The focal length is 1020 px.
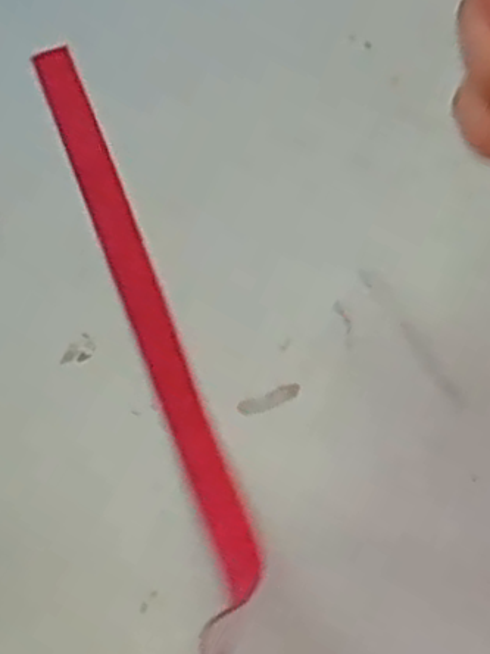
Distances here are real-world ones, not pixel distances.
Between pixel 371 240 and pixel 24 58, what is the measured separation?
0.157 metres

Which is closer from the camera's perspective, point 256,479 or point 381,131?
point 256,479

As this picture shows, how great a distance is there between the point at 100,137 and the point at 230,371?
10.8 cm

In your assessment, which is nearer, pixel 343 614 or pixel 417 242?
pixel 343 614

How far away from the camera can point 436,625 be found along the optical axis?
33.0 centimetres

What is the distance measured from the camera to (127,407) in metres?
0.356

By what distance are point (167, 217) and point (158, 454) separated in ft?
0.300

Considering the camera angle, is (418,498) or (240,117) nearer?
(418,498)

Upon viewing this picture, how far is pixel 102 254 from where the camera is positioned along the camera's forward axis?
37.9cm

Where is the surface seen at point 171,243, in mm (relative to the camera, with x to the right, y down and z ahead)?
(-27, -31, 380)

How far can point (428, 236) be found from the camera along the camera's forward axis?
37.9 centimetres

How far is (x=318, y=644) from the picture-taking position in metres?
0.324

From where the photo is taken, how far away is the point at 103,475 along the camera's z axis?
1.141 feet

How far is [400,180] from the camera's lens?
38.6 centimetres

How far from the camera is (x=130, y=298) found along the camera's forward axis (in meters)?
0.373

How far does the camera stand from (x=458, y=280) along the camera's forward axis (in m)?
0.376

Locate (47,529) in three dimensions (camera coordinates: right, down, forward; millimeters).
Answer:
(-67, 69, 342)

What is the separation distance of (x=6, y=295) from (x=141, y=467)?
0.083m

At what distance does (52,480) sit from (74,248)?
0.089 m

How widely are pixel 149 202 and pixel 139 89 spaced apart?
2.06 inches

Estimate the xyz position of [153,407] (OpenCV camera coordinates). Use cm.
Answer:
(-3.2, 2.8, 35.6)
